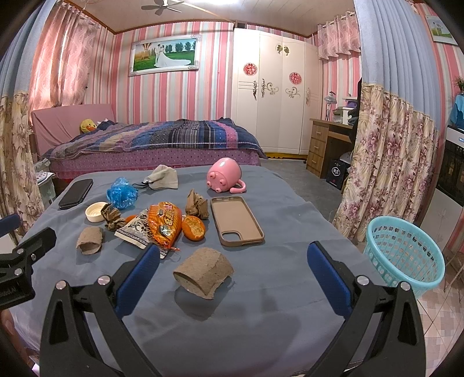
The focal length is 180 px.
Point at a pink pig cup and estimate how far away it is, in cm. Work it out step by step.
Location: (225, 175)
Endpoints: (206, 175), (241, 175)
Apparent size = 241 - 206 = 35 px
Physical size ≈ 8.9 cm
Distance from the camera = focal length × physical size / apparent size = 180 × 8.9 / 35 = 45.8 cm
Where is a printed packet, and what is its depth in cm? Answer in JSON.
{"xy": [135, 230], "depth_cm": 25.1}
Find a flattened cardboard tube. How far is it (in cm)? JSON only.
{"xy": [90, 240], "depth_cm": 21.1}
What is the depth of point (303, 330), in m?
0.142
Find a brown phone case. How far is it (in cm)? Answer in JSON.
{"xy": [236, 220], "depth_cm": 33.5}
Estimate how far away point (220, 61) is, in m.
2.579
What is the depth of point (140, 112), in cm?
275.9
